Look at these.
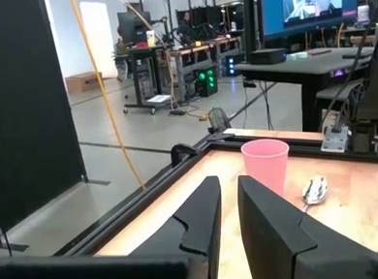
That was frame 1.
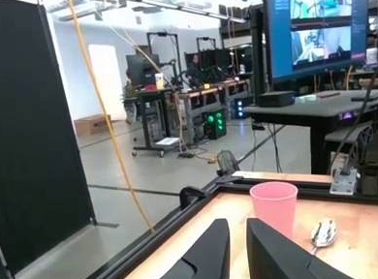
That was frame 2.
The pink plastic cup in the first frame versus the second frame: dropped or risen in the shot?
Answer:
risen
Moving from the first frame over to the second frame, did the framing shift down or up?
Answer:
up
